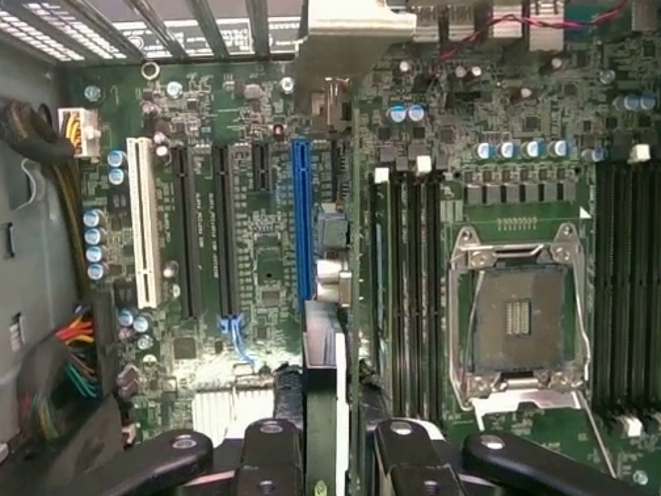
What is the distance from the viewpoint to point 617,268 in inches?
11.43

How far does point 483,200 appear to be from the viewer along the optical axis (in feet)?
0.91

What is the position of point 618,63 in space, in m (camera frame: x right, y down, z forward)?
(0.154, -0.099, 0.280)

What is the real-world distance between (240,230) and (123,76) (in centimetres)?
9.8

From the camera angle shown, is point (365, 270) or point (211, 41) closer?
point (211, 41)

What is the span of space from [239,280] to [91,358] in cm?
8.3

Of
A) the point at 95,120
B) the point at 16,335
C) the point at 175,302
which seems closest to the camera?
the point at 16,335

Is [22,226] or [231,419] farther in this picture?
[231,419]

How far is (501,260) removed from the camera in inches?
11.21

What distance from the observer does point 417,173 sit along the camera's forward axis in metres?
0.26

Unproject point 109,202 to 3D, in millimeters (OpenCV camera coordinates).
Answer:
(-114, -23, 260)

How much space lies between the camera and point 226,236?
10.60 inches

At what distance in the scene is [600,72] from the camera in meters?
0.28

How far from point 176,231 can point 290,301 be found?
71mm

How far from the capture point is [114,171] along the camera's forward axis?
253mm

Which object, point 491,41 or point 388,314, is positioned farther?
point 388,314

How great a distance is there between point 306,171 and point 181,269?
83 mm

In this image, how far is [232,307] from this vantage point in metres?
0.27

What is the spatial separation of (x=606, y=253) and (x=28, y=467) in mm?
292

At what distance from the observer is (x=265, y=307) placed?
27.7cm

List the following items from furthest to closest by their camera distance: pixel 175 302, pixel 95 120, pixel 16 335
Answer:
pixel 175 302 → pixel 95 120 → pixel 16 335

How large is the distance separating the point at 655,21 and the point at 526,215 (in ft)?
0.36

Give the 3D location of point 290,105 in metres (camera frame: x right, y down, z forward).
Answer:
(-0.021, -0.074, 0.265)
